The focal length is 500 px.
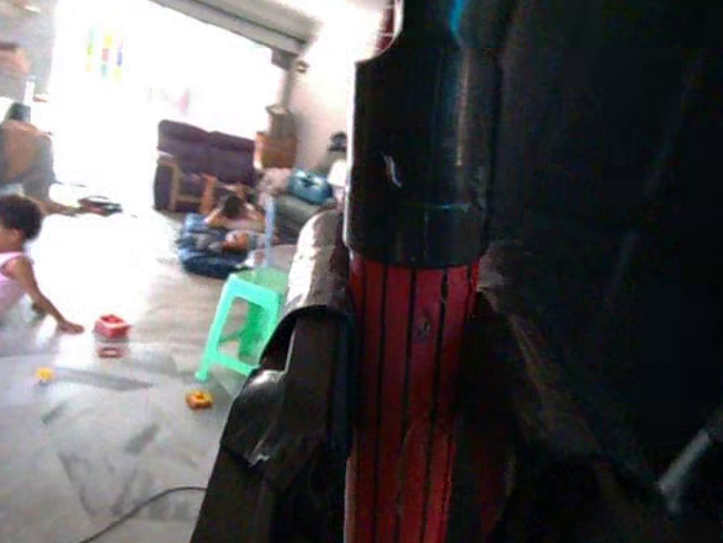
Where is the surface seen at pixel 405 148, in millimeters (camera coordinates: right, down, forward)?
(6, -16, 66)

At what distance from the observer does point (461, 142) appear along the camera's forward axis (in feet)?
0.219

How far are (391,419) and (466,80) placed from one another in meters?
0.053

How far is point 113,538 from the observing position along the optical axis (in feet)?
3.669

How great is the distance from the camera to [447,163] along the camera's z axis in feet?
0.221

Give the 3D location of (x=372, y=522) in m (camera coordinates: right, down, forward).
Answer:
(0.002, 0.045, 0.089)

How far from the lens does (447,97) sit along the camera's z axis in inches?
2.53

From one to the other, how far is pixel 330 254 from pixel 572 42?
101.2cm

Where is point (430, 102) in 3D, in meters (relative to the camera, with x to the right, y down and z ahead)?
(0.009, -0.022, 0.064)

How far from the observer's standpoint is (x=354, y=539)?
0.312 ft

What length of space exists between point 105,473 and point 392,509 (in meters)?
1.446

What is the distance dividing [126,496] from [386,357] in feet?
4.571

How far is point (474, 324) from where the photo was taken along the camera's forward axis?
0.258 ft

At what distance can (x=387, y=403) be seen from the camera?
83mm

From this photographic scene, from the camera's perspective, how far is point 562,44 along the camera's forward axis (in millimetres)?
913

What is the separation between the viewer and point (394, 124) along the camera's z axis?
2.58 inches

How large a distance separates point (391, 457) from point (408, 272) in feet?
0.106
